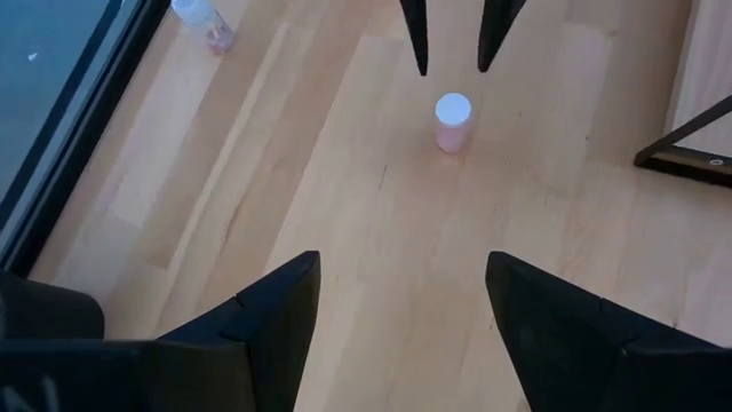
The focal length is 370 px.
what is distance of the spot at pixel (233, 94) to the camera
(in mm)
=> 393
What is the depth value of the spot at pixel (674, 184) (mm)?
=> 302
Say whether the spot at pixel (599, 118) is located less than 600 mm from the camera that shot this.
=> Yes
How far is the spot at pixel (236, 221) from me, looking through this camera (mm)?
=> 357
